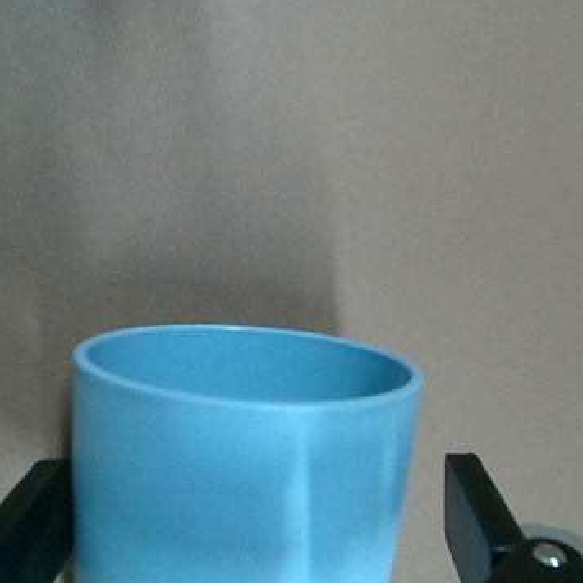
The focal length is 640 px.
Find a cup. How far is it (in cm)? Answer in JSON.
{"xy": [243, 450], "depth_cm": 12.0}
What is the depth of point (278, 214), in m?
0.198
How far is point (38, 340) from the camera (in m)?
0.176
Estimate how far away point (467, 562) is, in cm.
13.1
